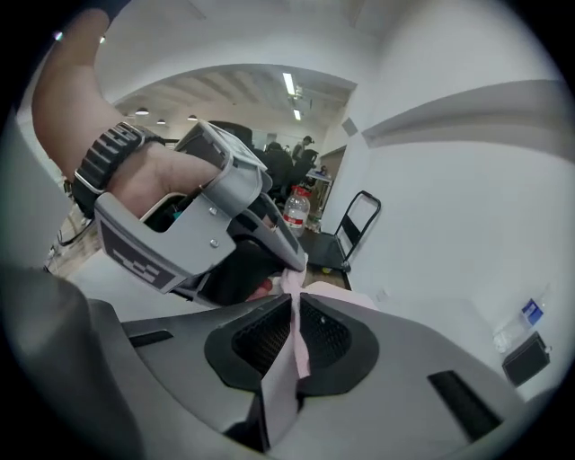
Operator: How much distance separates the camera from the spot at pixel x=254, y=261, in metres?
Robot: 0.132 m
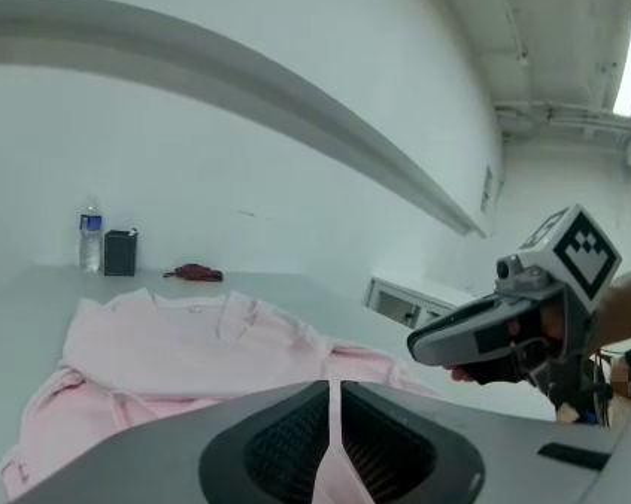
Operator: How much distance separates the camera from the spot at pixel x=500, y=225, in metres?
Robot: 2.589 m
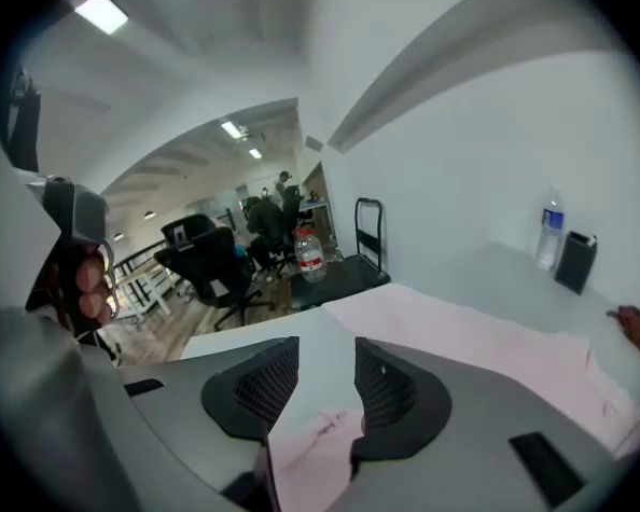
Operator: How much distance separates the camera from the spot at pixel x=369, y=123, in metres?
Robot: 0.931 m
